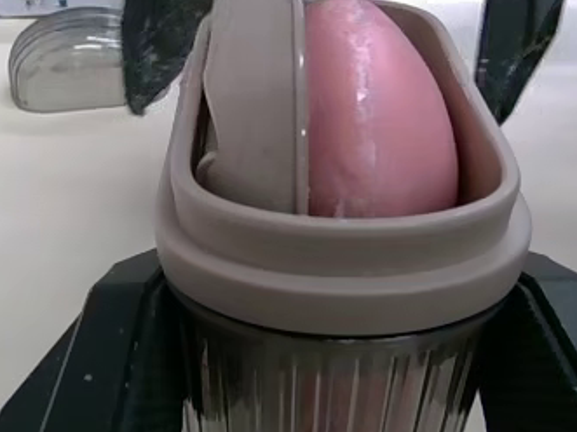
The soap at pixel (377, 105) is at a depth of 0.075m.
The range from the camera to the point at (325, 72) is 0.077m.
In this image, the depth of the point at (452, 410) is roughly 0.083m.
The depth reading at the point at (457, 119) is 0.086m.
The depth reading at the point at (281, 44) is 0.076m.
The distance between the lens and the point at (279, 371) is 0.071m.
